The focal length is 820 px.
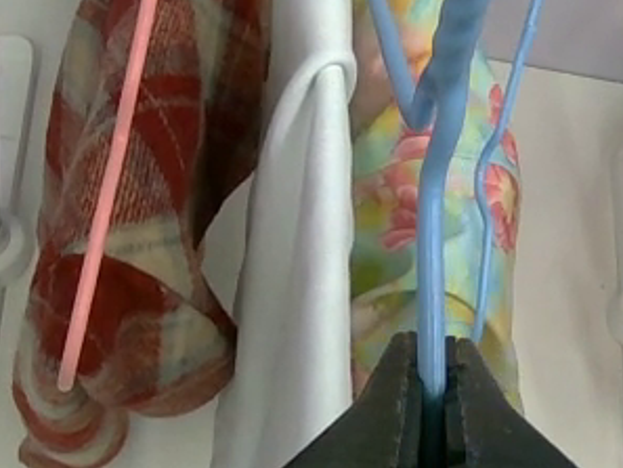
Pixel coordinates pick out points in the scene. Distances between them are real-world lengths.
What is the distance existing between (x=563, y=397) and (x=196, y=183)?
458mm

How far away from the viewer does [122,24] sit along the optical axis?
31.8 centimetres

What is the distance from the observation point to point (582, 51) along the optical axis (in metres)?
0.83

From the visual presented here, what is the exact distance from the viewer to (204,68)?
1.116 feet

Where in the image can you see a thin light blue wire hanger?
(462, 3)

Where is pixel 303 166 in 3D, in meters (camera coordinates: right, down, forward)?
(-0.002, -0.022, 0.271)

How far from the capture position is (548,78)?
0.85m

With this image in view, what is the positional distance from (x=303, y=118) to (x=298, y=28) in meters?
0.04

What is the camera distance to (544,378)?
66.8 centimetres

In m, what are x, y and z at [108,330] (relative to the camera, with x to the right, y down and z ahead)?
(-0.064, 0.031, 0.277)

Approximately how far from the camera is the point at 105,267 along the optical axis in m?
0.27

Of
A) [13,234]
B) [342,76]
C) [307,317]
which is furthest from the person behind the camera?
[13,234]

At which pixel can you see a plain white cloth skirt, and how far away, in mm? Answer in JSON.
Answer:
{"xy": [292, 263], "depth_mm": 252}

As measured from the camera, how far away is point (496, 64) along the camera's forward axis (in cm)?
83.9

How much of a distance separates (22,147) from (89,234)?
1.420 ft

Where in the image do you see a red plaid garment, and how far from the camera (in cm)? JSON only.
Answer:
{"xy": [177, 95], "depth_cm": 30.5}

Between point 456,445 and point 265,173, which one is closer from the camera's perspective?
point 456,445

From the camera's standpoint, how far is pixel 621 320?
69.7 cm

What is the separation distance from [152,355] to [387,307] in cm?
8.7

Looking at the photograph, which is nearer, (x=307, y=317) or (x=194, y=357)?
(x=307, y=317)
